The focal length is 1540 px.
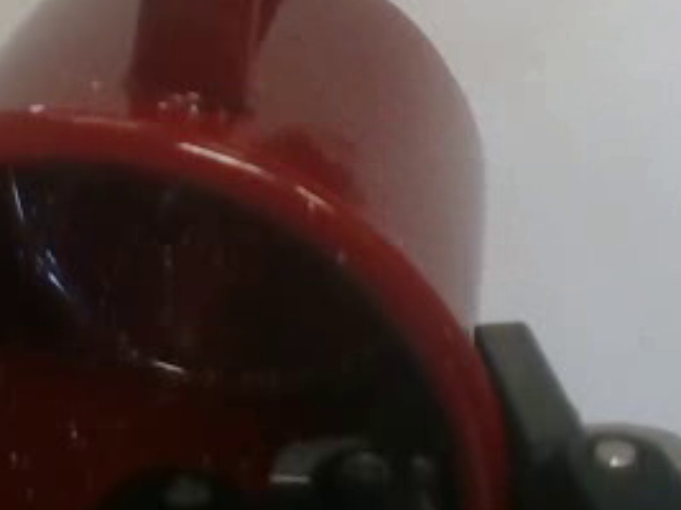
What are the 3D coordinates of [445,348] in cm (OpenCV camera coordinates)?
(1.0, 0.9, 15.4)

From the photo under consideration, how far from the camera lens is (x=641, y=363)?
32.6cm

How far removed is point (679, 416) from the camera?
1.068ft

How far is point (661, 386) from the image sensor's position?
326 millimetres

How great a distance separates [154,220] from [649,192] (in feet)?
0.433

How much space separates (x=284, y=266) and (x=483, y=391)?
0.077 meters

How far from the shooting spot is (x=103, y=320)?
0.773 feet

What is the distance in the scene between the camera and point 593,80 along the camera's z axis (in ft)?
1.073

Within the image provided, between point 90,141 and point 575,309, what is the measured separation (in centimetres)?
19.9

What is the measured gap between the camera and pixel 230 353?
0.779 ft

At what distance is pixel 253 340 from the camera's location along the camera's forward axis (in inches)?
9.31

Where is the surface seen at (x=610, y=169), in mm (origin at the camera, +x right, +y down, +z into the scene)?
(55, -18, 327)

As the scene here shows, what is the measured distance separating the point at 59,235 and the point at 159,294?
18mm

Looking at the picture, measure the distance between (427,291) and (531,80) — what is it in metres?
0.184

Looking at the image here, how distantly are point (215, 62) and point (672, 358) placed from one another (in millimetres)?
196

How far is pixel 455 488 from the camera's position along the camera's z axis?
0.531ft

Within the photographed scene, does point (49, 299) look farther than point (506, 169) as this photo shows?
No

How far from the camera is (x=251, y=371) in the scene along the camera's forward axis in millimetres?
238

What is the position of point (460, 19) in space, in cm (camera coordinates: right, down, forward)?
(2.5, -5.0, 33.0)

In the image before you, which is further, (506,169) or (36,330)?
(506,169)
